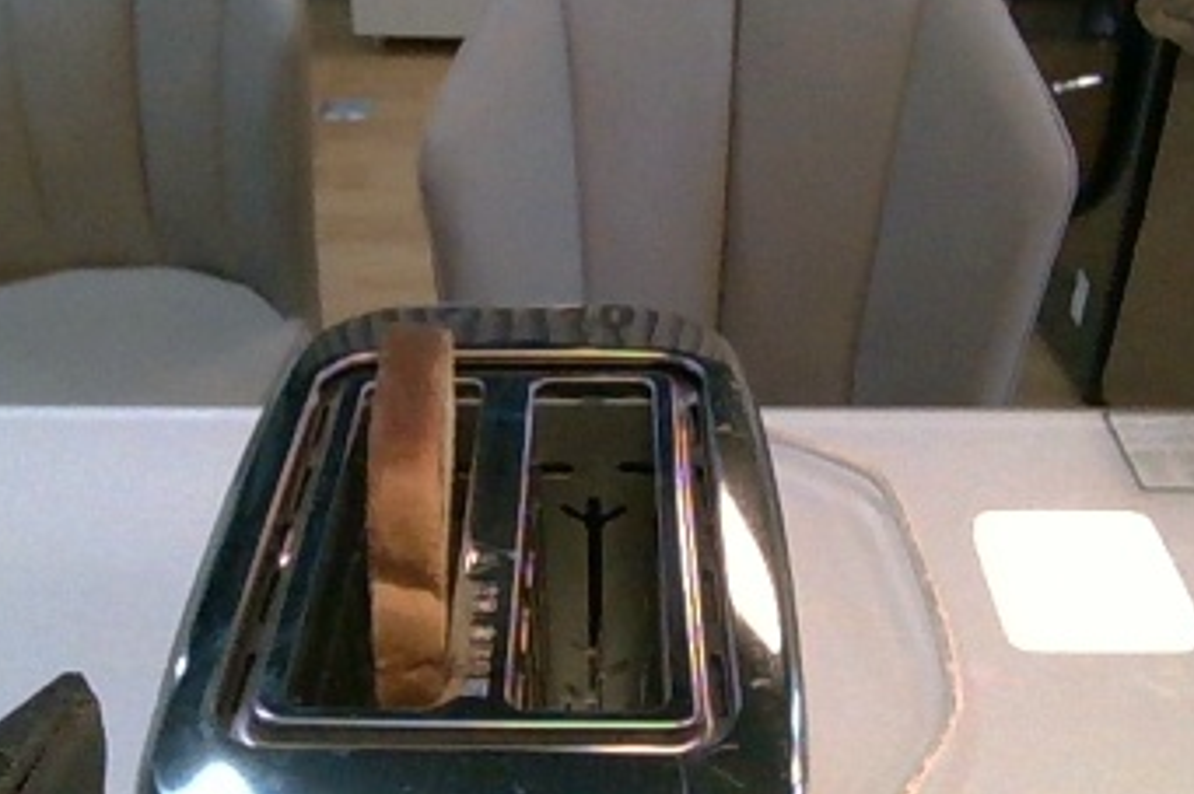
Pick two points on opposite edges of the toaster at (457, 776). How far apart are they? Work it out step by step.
True size ≈ 14.1 cm
Opposite edges: (141, 776), (803, 776)
Size in the image = 803 - 141 = 662 px
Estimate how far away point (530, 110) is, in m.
1.07
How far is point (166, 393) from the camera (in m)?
1.28
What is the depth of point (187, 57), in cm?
135.6
